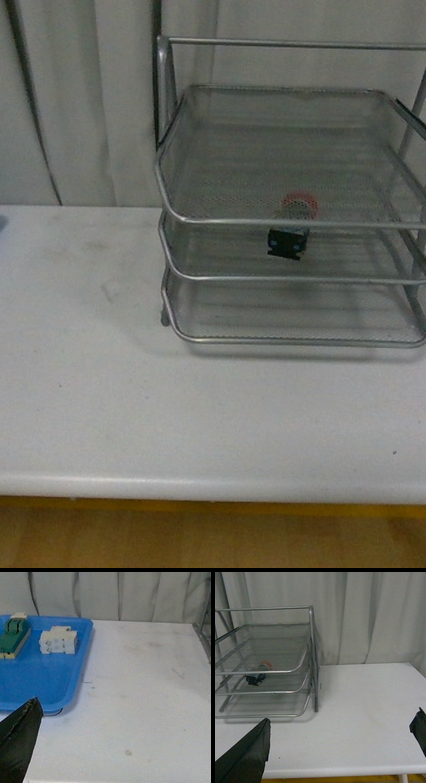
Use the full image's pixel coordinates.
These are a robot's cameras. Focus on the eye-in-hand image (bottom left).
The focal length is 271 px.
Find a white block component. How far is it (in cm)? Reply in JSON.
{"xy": [59, 641], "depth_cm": 57.2}
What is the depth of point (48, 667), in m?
0.55
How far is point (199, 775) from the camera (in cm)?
35.9
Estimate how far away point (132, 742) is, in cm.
40.2
